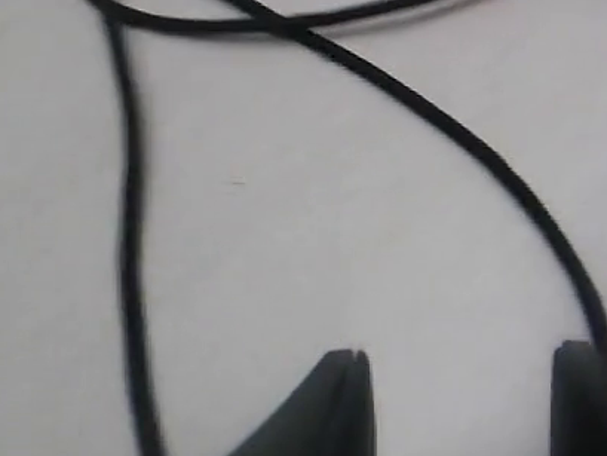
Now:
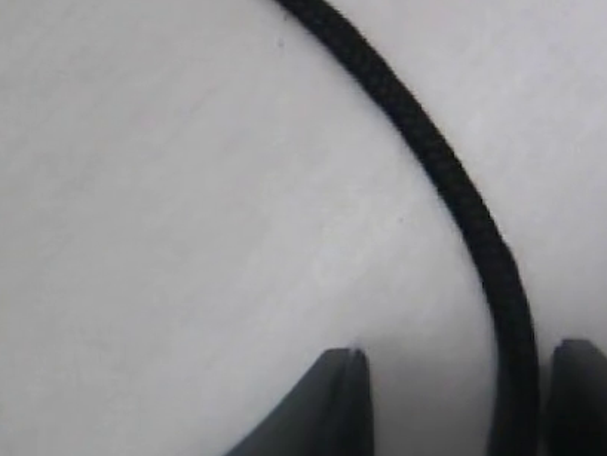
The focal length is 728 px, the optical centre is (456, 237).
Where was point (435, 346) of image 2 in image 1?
[565, 336]
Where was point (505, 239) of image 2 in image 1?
[601, 288]
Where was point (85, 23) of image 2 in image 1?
[399, 172]
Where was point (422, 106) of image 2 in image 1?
[561, 222]
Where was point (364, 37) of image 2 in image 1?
[534, 189]
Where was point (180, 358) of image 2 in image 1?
[439, 332]
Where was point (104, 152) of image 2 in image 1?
[405, 233]
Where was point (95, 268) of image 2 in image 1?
[399, 286]
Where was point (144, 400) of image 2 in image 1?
[421, 351]
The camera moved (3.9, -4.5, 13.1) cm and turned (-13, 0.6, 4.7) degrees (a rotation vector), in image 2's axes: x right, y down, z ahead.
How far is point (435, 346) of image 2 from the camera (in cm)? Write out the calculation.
Same point in image 1: (565, 336)
Lens distortion: small
Without the rotation = (565, 336) rotated by (13, -0.6, -4.7) degrees = (558, 161)
Shift in y = 161 - 346 = -185 px
Pixels from centre = 161 - 237 = -76 px
Depth = (focal length · move down - pixels from centre · move ahead) / shift = (728 · (-4.5) - (-76) · 13.1) / (-185) = (-3276 - (-995.6)) / (-185) = -2280.4 / (-185) = 12.3 cm
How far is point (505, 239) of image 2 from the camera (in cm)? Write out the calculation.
Same point in image 1: (601, 288)
Lens distortion: small
Without the rotation = (601, 288) rotated by (13, -0.6, -4.7) degrees = (592, 110)
Shift in y = 110 - 239 = -129 px
Pixels from centre = 110 - 237 = -127 px
Depth = (focal length · move down - pixels from centre · move ahead) / shift = (728 · (-4.5) - (-127) · 13.1) / (-129) = (-3276 - (-1663.7)) / (-129) = -1612.3 / (-129) = 12.5 cm
